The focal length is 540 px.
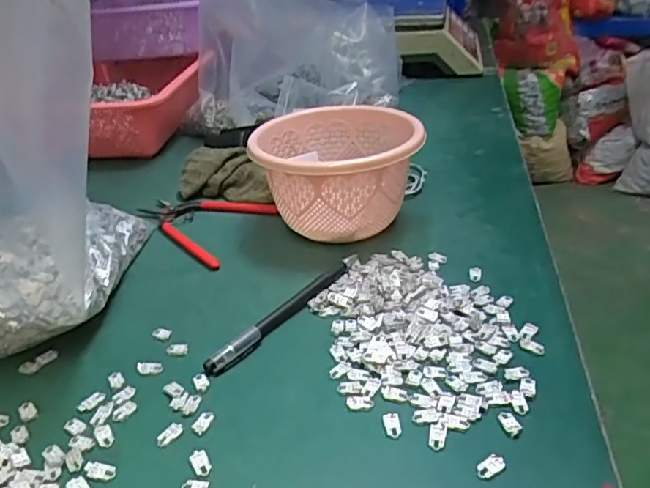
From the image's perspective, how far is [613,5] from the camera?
219.5cm

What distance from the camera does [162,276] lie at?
45.6 centimetres

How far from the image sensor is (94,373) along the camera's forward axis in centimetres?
35.4

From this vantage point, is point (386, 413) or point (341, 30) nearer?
point (386, 413)

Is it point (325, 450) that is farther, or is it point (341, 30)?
point (341, 30)

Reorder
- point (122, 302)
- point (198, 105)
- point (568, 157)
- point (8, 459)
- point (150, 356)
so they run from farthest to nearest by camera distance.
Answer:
point (568, 157) → point (198, 105) → point (122, 302) → point (150, 356) → point (8, 459)

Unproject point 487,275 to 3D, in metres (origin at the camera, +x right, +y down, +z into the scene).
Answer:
(0.125, 0.024, 0.416)

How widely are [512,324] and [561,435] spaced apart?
0.291 ft

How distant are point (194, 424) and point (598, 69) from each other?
8.124 feet

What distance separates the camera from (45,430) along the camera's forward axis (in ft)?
1.035

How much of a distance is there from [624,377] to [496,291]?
3.678ft

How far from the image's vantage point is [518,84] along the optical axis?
214.2 cm

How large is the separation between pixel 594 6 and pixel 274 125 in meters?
2.185

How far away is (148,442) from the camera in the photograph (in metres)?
0.303

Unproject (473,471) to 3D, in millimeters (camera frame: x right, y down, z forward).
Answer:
(75, 114, 272)

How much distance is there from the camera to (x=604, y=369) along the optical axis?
1316 millimetres

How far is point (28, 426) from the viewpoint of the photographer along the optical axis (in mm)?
321

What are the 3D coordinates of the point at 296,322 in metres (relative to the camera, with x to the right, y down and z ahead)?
(-0.020, 0.057, 0.388)

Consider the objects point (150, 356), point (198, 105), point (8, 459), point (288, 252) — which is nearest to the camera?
point (8, 459)

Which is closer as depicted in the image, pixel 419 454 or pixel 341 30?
pixel 419 454

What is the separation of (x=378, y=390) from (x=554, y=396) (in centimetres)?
10.0

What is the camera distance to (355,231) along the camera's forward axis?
461 millimetres

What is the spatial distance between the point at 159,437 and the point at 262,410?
5.9 centimetres
